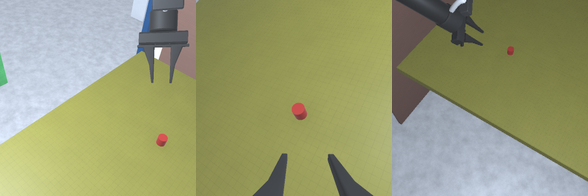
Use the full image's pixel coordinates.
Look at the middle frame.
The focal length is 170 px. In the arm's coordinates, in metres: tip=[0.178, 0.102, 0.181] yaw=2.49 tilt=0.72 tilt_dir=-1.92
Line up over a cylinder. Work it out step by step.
Cylinder: pixel (299, 111)
Where the gripper would land, going straight down: (321, 172)
Gap right in the picture ≈ -0.029 m
Gap up in the picture ≈ 0.096 m
Picture right, in the arm's axes = (cos(yaw), sin(yaw)) = (cos(2.49), sin(2.49)) = (-0.795, 0.606)
Picture up, in the arm's axes = (-sin(yaw), cos(yaw)) = (-0.606, -0.795)
Move = gap right × picture right + gap up × picture up = -0.029 × (-0.795, 0.606) + 0.096 × (-0.606, -0.795) = (-0.035, -0.094) m
Target = tip + move = (0.178, 0.102) + (-0.035, -0.094) = (0.143, 0.008) m
Length of the move = √((-0.035)² + (-0.094)²) = 0.100 m
Lined up before moving (within 0.02 m)? 0.100 ≥ 0.02, so no
